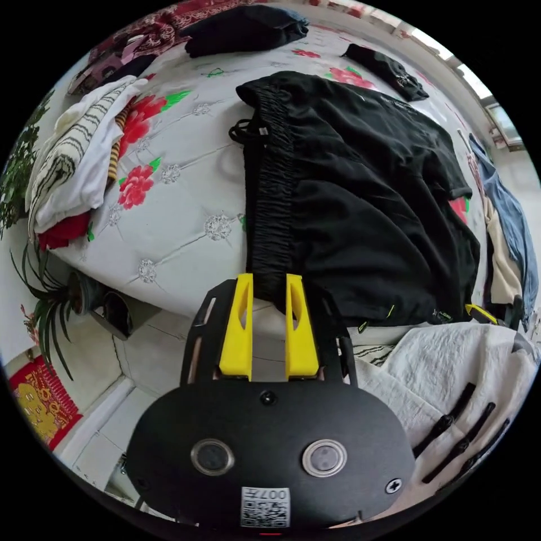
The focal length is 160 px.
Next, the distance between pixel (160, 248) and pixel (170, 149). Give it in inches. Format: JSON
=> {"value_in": 6.9}
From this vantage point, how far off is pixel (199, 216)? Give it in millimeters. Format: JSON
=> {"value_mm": 198}
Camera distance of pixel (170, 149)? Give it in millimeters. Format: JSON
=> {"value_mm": 185}
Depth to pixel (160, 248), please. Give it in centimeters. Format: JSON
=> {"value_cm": 19.6}
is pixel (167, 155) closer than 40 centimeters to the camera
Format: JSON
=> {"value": true}
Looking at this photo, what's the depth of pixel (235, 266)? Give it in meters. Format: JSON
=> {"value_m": 0.204}
